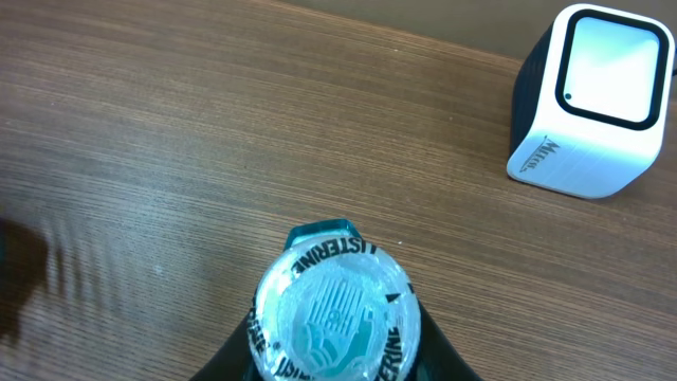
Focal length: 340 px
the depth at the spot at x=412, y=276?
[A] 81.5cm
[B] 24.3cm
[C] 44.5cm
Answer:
[B]
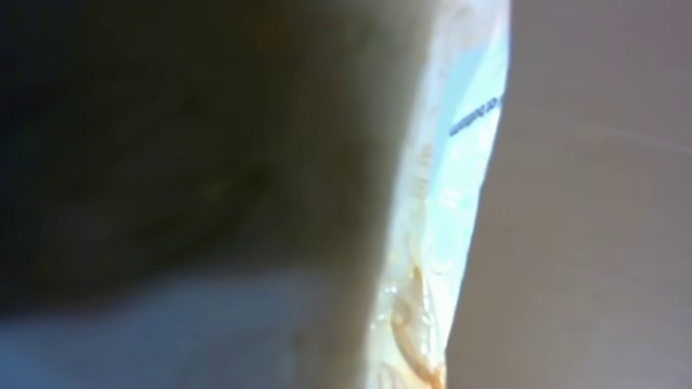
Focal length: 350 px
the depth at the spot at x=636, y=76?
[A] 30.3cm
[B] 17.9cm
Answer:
[B]
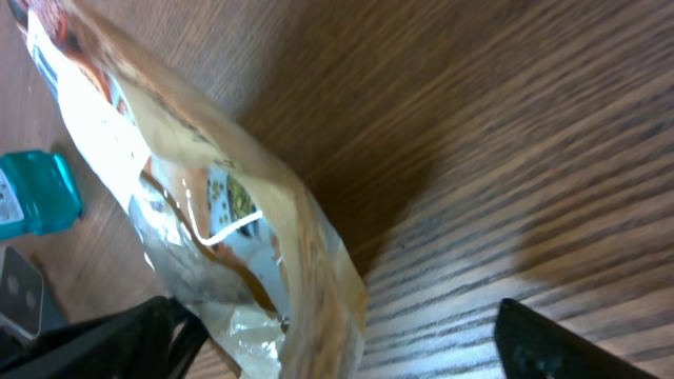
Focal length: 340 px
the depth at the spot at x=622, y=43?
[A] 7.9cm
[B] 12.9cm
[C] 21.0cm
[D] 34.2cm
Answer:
[A]
